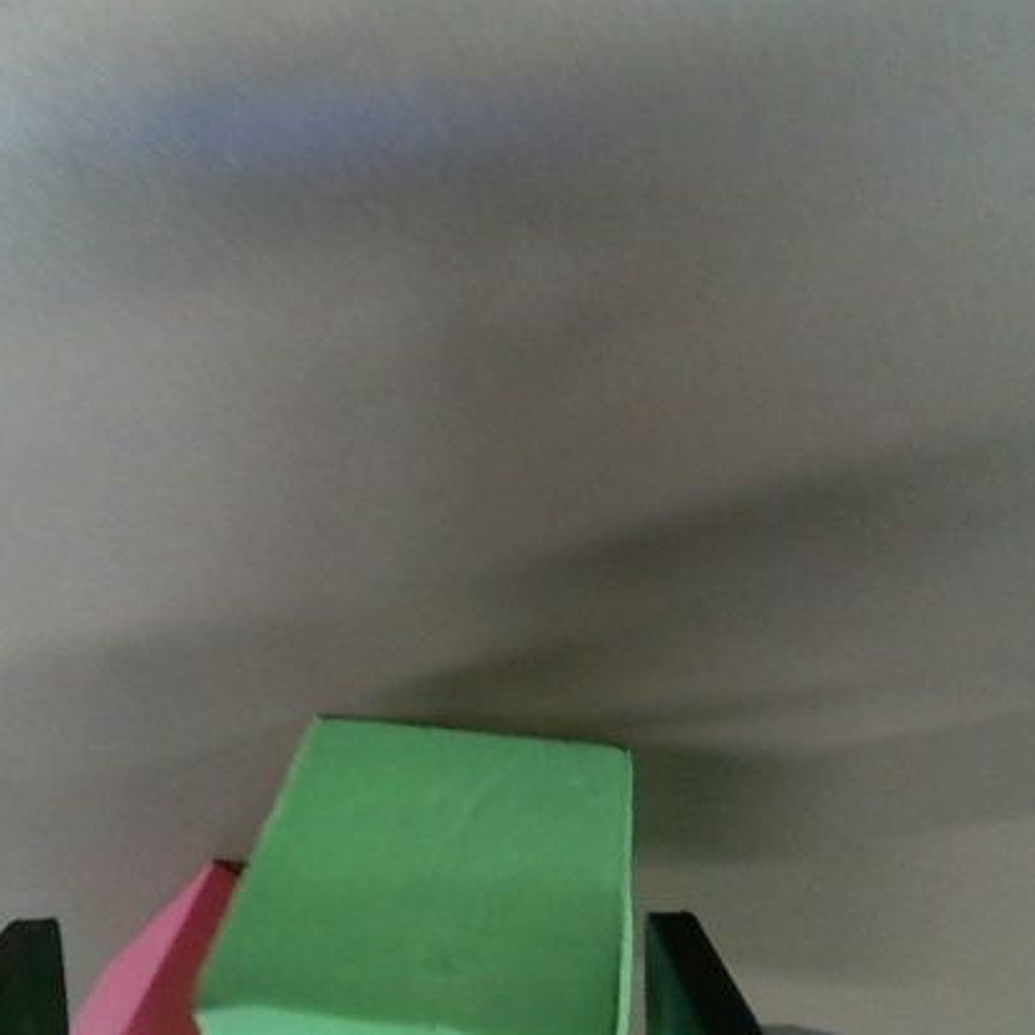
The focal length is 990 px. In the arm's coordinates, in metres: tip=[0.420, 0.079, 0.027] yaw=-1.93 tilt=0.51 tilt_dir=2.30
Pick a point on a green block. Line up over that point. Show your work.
Green block: pixel (411, 1005)
Spot straight below the gripper: (357, 928)
Offset right in the picture ≈ 0.015 m
Offset up in the picture ≈ 0.014 m (measured in the arm's xy plane; from this camera angle, the point appears below the landing spot)
Picture right, in the arm's axes = (cos(yaw), sin(yaw)) = (cos(-1.93), sin(-1.93)) = (-0.352, -0.936)
Picture up, in the arm's axes = (-sin(yaw), cos(yaw)) = (0.936, -0.352)
Move = offset right * picture right + offset up * picture up = 0.015 * (-0.352, -0.936) + 0.014 * (0.936, -0.352) = (0.008, -0.019) m
Target = tip + move = (0.420, 0.079) + (0.008, -0.019) = (0.428, 0.060) m
Distance to move = sqrt(0.008^2 + (-0.019)^2) = 0.021 m
Lined up before the move (within 0.02 m)? 0.021 >= 0.02, so no
